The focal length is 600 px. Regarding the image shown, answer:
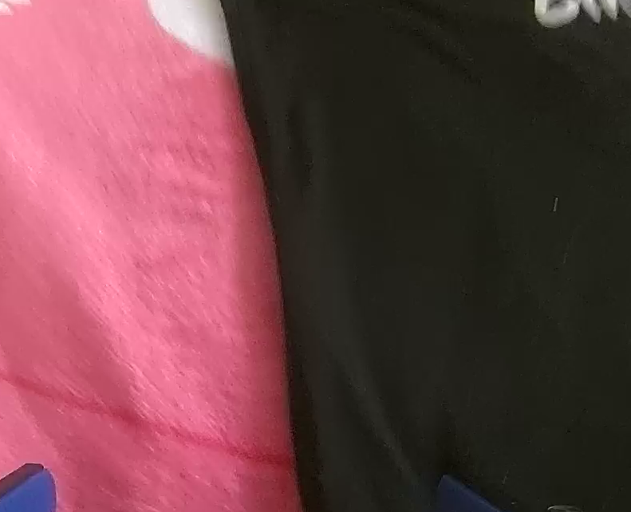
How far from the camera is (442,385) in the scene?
0.590ft

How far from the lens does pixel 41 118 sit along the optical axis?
0.221m

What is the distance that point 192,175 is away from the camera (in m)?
0.211

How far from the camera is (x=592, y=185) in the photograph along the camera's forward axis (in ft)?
0.753

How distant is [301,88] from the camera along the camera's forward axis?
0.773 ft

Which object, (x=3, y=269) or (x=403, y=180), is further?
(x=403, y=180)

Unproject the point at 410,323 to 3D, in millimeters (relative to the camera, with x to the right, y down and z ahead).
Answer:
(30, 21, 189)

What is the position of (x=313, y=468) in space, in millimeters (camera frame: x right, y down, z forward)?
(0, 59, 161)

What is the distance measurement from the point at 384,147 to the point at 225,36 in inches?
3.53

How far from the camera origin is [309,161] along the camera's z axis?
0.217 metres

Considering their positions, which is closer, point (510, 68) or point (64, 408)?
point (64, 408)

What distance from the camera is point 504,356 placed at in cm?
18.7

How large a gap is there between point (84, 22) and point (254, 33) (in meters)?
0.083

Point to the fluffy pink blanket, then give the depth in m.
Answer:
[52,256], 0.186 m

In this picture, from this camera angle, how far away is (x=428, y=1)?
280mm

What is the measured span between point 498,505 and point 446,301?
91mm

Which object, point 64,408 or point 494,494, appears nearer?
point 494,494

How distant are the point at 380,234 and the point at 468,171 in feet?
0.163
